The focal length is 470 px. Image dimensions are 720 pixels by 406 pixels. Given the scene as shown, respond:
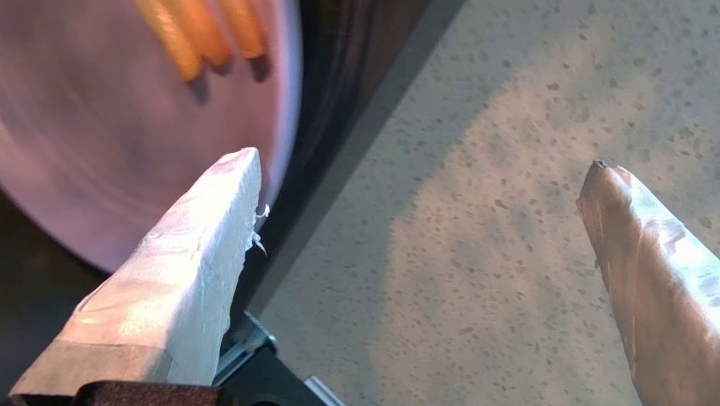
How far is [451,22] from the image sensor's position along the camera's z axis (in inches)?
6.94

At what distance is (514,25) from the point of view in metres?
0.170

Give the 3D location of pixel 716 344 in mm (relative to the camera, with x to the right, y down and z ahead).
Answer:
(57, 23, 72)

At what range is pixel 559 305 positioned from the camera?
0.672ft

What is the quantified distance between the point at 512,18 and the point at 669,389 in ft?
0.441

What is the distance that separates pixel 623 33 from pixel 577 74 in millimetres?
19

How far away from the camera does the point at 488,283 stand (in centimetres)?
21.9

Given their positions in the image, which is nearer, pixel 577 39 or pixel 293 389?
pixel 577 39

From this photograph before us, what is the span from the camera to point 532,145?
0.184m

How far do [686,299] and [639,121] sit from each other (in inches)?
4.05

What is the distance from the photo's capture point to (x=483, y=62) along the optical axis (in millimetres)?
181

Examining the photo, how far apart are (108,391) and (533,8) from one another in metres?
0.169

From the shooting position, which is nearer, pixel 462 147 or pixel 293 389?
pixel 462 147

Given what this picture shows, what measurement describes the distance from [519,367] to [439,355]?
0.139 feet

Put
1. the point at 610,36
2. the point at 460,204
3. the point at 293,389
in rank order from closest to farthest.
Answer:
the point at 610,36 < the point at 460,204 < the point at 293,389

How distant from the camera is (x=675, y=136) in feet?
0.516

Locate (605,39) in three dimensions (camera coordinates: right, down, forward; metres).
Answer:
(0.085, -0.057, 0.157)

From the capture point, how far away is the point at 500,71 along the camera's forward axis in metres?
0.179

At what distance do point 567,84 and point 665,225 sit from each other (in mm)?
91

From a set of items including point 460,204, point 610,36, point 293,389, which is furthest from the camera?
point 293,389

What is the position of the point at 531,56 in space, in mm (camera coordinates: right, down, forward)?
(64, -55, 171)

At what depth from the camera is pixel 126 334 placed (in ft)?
0.238

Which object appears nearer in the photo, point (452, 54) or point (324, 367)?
point (452, 54)
